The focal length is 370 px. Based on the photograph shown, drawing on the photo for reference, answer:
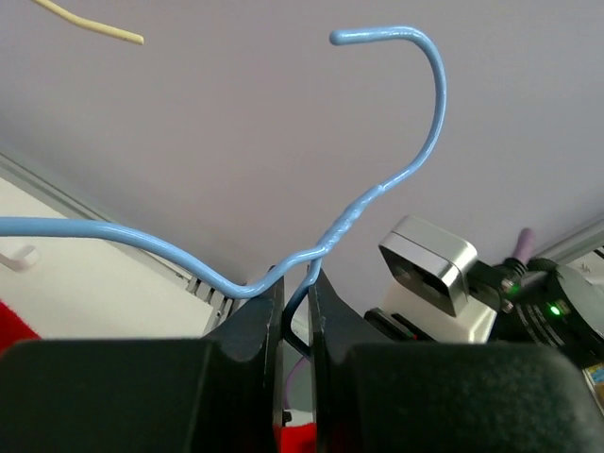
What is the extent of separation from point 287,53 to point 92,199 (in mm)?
422

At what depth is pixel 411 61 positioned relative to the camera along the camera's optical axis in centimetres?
44.3

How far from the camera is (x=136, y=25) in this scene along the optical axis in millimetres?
459

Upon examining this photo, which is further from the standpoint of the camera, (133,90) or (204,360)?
(133,90)

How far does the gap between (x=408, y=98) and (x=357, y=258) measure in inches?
10.96

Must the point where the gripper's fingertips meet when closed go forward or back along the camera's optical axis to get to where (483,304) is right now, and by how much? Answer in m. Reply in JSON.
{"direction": "forward", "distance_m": 0.029}

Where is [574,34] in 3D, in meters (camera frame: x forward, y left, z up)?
(0.403, -0.300, 0.216)

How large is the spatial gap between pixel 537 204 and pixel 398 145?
0.754ft

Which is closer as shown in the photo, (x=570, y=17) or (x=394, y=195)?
(x=570, y=17)

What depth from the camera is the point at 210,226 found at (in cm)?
63.8

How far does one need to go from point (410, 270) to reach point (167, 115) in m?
0.464

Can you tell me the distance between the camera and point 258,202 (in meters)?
0.594

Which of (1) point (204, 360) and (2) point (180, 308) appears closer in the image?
(1) point (204, 360)

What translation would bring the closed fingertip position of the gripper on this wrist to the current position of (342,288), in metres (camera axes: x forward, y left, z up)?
(0.539, -0.074, -0.090)

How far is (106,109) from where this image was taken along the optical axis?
0.533m

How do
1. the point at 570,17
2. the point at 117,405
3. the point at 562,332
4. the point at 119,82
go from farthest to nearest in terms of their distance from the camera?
the point at 119,82 > the point at 570,17 > the point at 562,332 > the point at 117,405

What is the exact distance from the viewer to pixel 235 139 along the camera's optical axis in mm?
535

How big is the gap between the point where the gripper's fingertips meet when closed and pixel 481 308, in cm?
9.5

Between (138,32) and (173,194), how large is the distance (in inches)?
9.49

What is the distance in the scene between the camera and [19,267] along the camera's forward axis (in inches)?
18.22

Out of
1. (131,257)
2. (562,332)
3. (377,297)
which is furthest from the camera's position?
(377,297)

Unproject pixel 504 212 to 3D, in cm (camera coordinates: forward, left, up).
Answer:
(55.5, -30.5, 2.6)

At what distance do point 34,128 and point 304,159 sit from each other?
426 millimetres

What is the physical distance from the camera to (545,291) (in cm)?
20.8

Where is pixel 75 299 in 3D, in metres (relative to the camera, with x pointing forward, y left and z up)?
(0.495, 0.311, -0.095)

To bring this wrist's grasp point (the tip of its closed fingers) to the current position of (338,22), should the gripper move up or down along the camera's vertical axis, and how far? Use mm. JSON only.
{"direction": "up", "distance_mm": 262}

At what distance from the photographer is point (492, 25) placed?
40.8 cm
